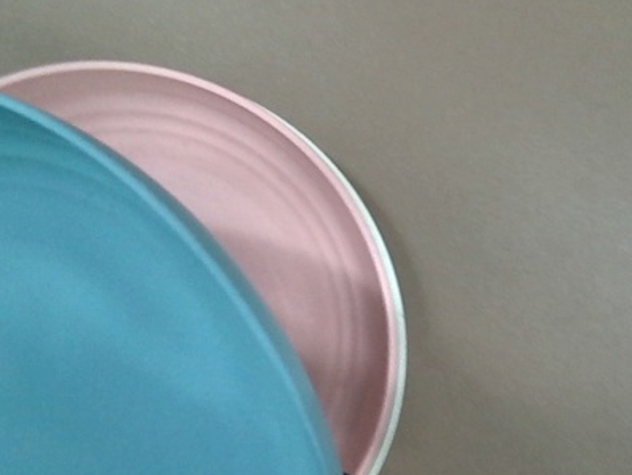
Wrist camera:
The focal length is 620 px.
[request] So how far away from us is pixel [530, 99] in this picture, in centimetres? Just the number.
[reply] 23.1
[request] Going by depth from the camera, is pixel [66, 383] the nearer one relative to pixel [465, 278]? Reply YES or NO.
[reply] YES
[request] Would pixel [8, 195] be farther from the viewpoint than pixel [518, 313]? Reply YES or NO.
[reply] NO
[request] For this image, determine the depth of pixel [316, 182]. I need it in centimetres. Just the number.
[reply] 21.8
